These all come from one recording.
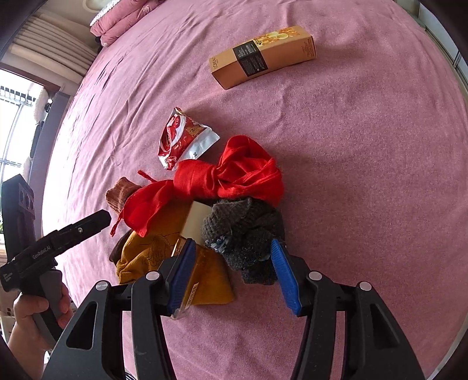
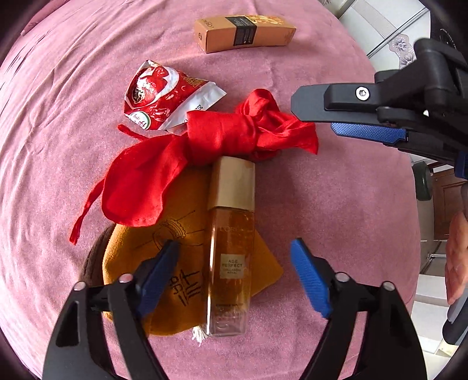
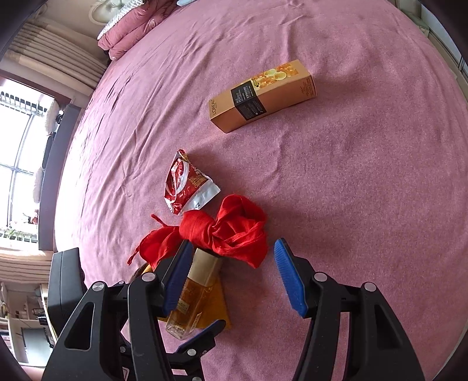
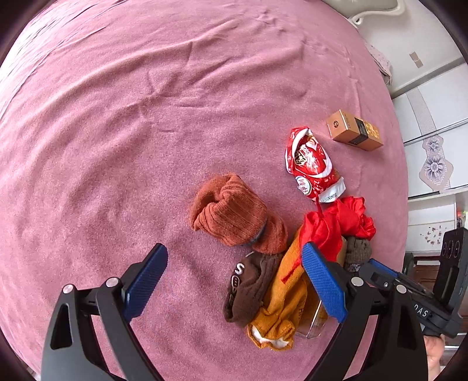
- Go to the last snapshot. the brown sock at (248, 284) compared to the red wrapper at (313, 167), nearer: the brown sock
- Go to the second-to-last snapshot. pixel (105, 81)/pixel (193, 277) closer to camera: pixel (193, 277)
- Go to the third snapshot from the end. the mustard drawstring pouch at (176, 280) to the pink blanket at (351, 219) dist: 7.1 inches
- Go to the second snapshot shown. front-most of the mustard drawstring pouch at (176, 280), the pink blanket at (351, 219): the mustard drawstring pouch
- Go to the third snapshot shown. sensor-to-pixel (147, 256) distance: 7.2 inches
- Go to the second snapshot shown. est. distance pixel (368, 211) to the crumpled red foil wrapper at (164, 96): 9.6 inches
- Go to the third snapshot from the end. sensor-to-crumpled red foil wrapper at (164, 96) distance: 4.5 inches
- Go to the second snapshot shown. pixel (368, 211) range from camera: 6.9 inches
